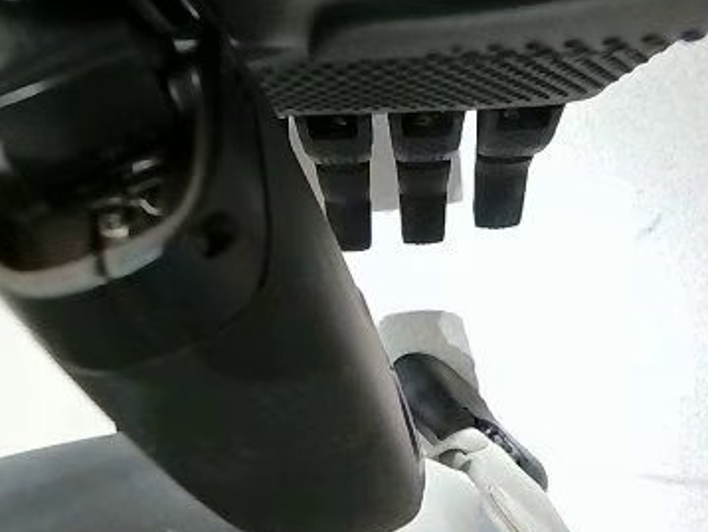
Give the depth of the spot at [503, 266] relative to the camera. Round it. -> 24 inches
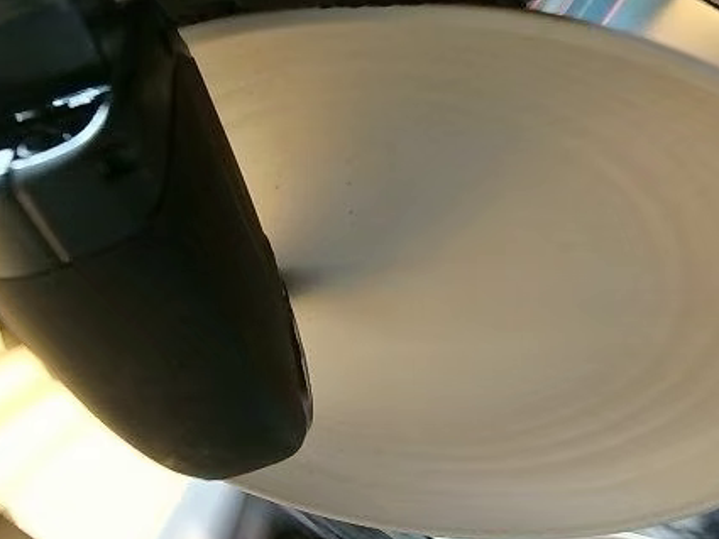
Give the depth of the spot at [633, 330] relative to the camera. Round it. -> 6 inches
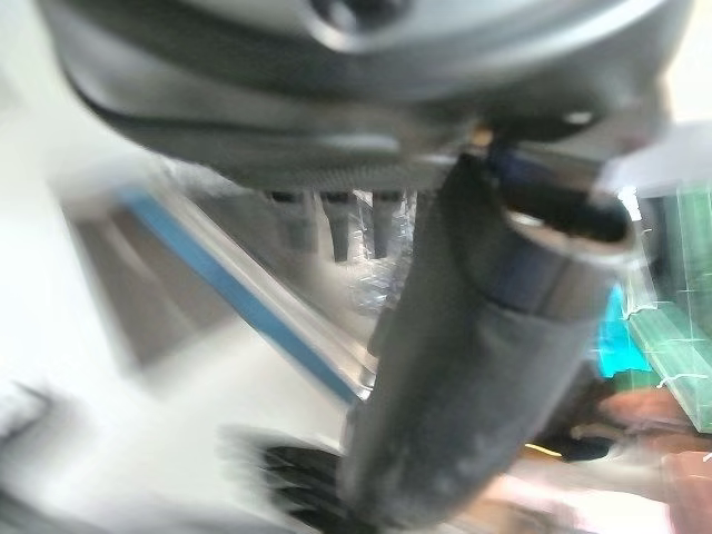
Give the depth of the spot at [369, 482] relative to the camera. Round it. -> 3 inches
